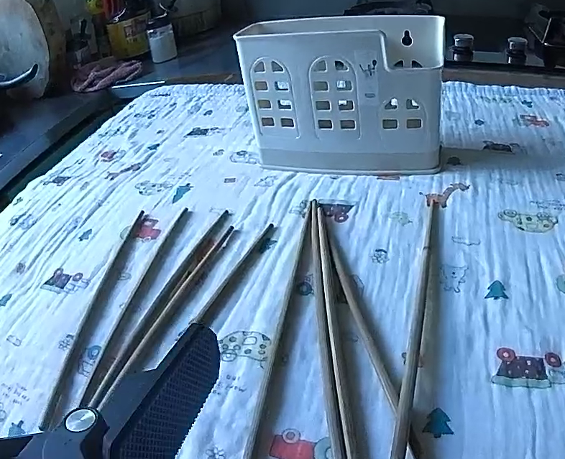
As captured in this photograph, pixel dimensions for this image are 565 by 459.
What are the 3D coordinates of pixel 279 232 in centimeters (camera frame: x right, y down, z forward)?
(-0.2, 0.2, 37.5)

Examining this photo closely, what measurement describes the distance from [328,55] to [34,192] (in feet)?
1.368

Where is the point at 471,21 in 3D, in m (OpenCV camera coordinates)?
(0.454, -0.527, 0.950)

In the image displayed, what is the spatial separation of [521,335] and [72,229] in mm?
429

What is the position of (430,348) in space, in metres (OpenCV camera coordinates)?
(0.088, 0.075, 0.255)

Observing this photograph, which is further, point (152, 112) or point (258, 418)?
point (152, 112)

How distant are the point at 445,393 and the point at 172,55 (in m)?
0.998

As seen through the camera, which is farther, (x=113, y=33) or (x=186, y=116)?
(x=113, y=33)

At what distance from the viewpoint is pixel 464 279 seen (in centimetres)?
29.4

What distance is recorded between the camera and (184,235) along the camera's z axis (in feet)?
1.301

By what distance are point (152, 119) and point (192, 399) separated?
0.618m

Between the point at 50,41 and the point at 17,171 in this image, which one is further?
the point at 50,41

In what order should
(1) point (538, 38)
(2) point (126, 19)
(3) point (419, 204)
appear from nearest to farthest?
(3) point (419, 204), (1) point (538, 38), (2) point (126, 19)

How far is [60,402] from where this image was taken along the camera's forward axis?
27.0 centimetres

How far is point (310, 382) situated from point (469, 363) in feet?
0.313

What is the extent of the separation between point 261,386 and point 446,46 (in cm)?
78.7

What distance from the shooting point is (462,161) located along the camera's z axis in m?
0.419

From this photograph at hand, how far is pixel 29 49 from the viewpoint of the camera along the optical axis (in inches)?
34.24

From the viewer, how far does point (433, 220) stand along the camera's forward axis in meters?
0.351

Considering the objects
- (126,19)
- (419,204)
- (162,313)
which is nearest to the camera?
(162,313)

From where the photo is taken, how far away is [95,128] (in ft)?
2.994

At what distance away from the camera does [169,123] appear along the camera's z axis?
62.9 cm

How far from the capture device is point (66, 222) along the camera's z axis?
17.73 inches
